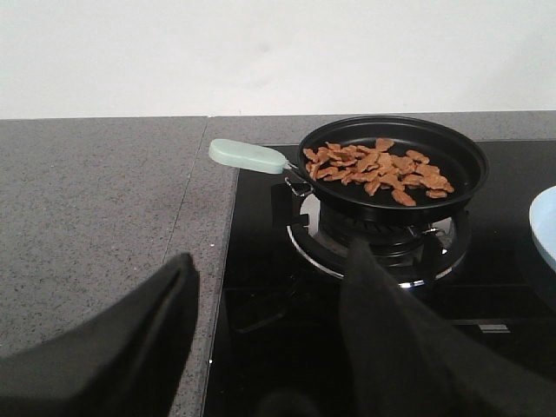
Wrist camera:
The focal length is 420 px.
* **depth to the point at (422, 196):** 36.6 centimeters
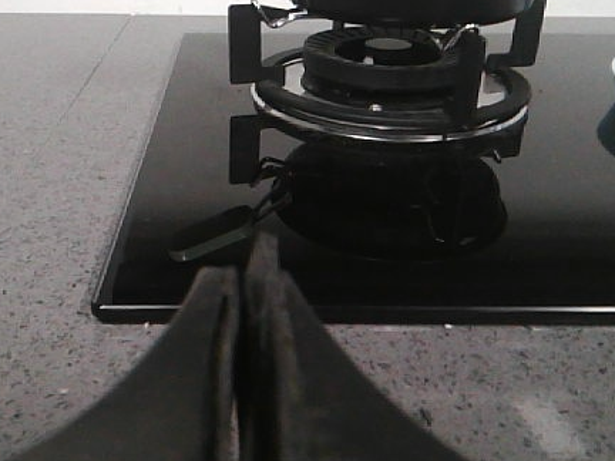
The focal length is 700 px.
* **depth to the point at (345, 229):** 30.9 centimeters
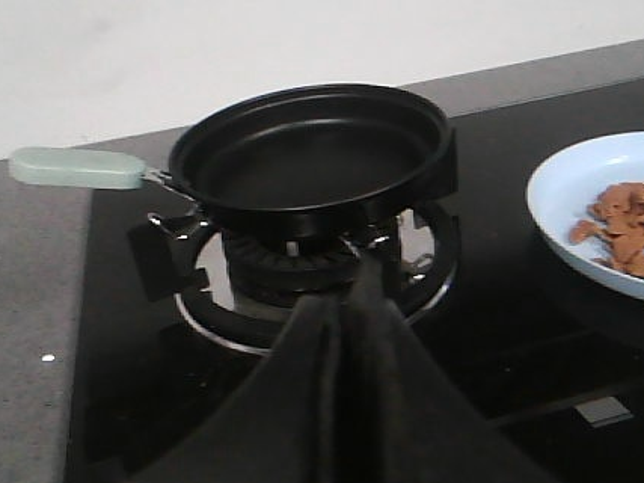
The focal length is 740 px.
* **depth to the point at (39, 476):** 36.8 centimeters
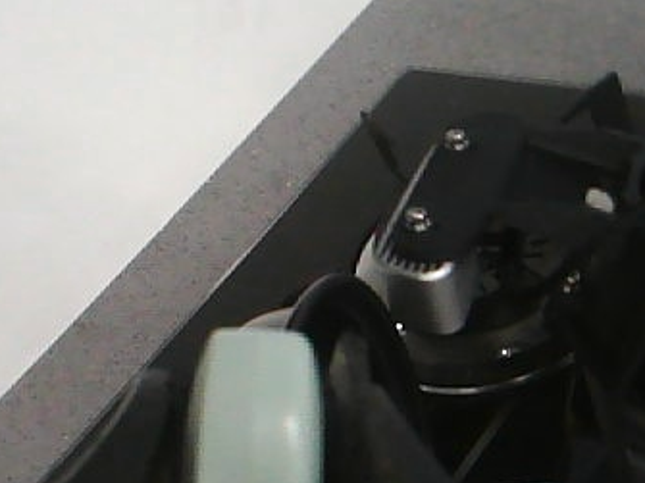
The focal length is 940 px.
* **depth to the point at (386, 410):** 10.7 centimeters
